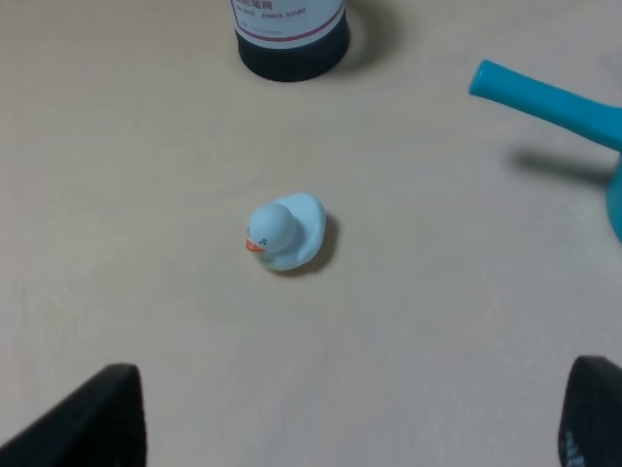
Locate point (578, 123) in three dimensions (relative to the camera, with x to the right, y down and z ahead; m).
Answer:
(0.146, -0.060, 0.370)

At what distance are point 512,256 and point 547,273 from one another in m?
0.02

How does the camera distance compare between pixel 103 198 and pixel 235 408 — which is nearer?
pixel 235 408

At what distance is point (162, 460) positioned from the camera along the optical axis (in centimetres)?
35.8

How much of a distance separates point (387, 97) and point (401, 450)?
0.24 meters

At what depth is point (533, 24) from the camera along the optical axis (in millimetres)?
490

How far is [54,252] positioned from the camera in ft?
1.42

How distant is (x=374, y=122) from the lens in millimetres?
460

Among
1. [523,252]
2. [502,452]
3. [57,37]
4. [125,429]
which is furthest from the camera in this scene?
[57,37]

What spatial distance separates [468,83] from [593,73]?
8.4 centimetres

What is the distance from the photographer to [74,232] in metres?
0.44

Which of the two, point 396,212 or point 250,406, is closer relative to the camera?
point 250,406

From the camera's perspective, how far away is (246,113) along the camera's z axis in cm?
47.5

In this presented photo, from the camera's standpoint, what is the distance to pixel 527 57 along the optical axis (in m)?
0.47

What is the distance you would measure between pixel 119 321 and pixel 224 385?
0.08m

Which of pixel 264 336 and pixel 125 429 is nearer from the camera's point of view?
pixel 125 429

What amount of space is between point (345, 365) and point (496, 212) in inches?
5.28

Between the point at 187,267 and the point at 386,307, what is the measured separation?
0.12 meters

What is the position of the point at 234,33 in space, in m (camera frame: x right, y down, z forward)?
(-0.058, -0.152, 0.517)

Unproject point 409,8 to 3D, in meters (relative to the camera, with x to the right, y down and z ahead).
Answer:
(0.074, -0.169, 0.510)

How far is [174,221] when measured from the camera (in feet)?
1.43

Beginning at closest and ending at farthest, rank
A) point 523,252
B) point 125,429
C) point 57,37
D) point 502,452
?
point 125,429, point 502,452, point 523,252, point 57,37

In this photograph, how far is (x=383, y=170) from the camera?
1.440 ft
